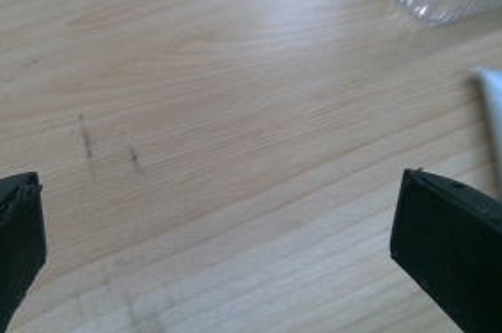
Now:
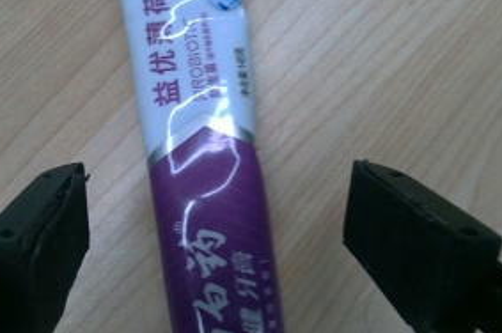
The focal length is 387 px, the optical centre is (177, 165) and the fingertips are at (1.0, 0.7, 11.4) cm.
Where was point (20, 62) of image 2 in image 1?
[377, 102]
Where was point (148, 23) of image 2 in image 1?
out of view
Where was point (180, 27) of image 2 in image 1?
out of view
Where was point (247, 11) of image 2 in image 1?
out of view
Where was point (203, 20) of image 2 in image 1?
out of view
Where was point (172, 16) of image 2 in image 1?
out of view
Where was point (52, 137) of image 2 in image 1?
[397, 154]
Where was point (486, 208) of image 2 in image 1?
out of view
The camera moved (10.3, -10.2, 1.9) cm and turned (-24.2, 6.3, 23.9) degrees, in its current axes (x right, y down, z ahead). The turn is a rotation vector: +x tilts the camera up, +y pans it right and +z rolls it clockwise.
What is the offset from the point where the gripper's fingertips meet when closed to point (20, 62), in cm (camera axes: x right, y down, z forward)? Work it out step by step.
In image 1: (377, 102)
Lens distortion: small
With the camera's turn undone = (377, 102) rotated by (24.2, -6.3, -23.9) degrees = (278, -165)
Parallax in x = 278 - 20 = 258 px
Pixels from centre = 278 - 177 = 101 px
Depth = (focal length * move right - pixels from centre * move ahead) / parallax = (387 * 10.3 - 101 * 1.9) / 258 = (3986.1 - 191.9) / 258 = 3794.2 / 258 = 14.7 cm
Right of the camera = (x - centre x) * depth / focal length = (20 - 177) * 14.7 / 387 = -6.0 cm
Down from the camera = (y - centre y) * depth / focal length = (62 - 165) * 14.7 / 387 = -3.9 cm
Offset = (right, down, depth) - fingertips = (-6.0, -3.9, 14.7) - (1.0, 0.7, 11.4) = (-7.0, -4.6, 3.3) cm
Would the fingertips close on that exact spot? no
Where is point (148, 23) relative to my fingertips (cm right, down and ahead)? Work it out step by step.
In image 1: out of view, so can't triangulate
Depth: about 12.2 cm
Right of the camera = (x - centre x) * depth / focal length = (148 - 177) * 12.2 / 387 = -0.9 cm
Down from the camera = (y - centre y) * depth / focal length = (23 - 165) * 12.2 / 387 = -4.5 cm
Offset = (right, down, depth) - fingertips = (-0.9, -4.5, 12.2) - (1.0, 0.7, 11.4) = (-1.9, -5.2, 0.8) cm
Would the fingertips close on that exact spot? no
